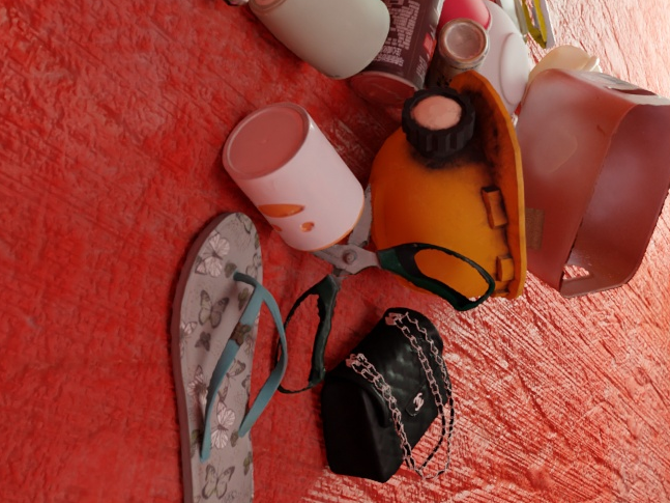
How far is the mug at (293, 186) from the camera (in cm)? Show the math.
Edge pixels: (247, 114), (347, 236)
Real span across the line of sight ~ 13.2 cm
Span in the image = sqrt((347 - 247)**2 + (236 - 114)**2) = 158 px
Focal length ~ 950 px
Distance = focal length * real span / span in the image = 950 * 13.2 / 158 = 79.4 cm
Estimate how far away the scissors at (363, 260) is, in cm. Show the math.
Edge pixels: (419, 243), (295, 393)
Real span across the line of sight ~ 17.5 cm
Span in the image = sqrt((419 - 295)**2 + (393 - 243)**2) = 195 px
Distance = focal length * real span / span in the image = 950 * 17.5 / 195 = 85.3 cm
